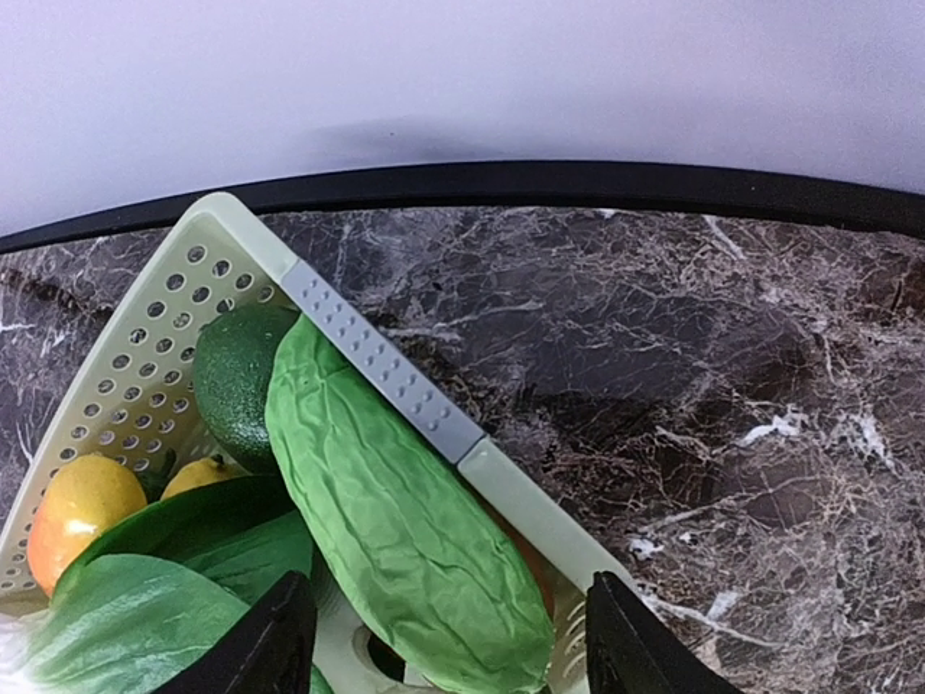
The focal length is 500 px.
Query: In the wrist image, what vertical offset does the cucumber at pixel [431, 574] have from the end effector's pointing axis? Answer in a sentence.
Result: Jog 0.2 centimetres up.
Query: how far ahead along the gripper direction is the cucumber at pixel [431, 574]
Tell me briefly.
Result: The cucumber at pixel [431, 574]: 0.5 centimetres.
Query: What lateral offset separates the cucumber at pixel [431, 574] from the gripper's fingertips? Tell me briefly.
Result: About 0.4 centimetres left.
